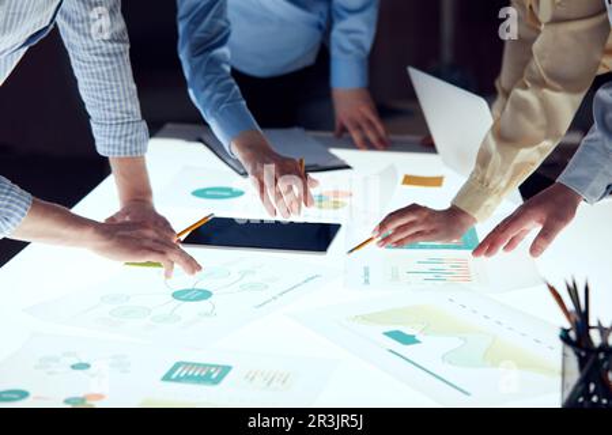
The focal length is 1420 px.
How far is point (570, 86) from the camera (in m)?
1.592
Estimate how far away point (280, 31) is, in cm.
208.2
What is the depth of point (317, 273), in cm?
150.6
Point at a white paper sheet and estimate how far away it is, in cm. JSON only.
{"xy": [189, 298], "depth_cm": 143.9}
